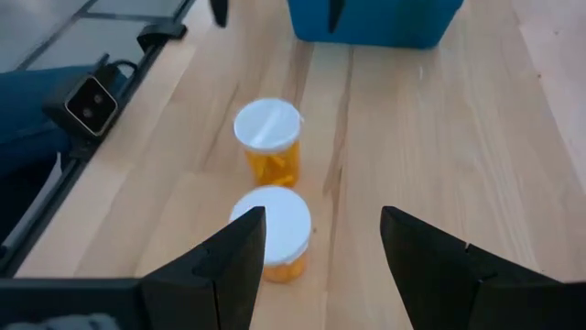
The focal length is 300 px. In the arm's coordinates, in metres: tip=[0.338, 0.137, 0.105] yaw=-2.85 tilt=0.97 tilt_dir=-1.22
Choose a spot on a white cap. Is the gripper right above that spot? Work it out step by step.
White cap: at (287, 215)
Spot straight below the gripper: (325, 289)
Error right in the picture ≈ -0.018 m
Error up in the picture ≈ 0.023 m
Picture right, in the arm's axes = (cos(yaw), sin(yaw)) = (cos(-2.85), sin(-2.85)) = (-0.958, -0.287)
Picture up, in the arm's axes = (-sin(yaw), cos(yaw)) = (0.287, -0.958)
Move = error right × picture right + error up × picture up = -0.018 × (-0.958, -0.287) + 0.023 × (0.287, -0.958) = (0.024, -0.017) m
Target = tip + move = (0.338, 0.137) + (0.024, -0.017) = (0.362, 0.120) m
Distance to move = √(0.024² + (-0.017)²) = 0.029 m
Lined up (within 0.02 m)? 0.029 ≥ 0.02, so no
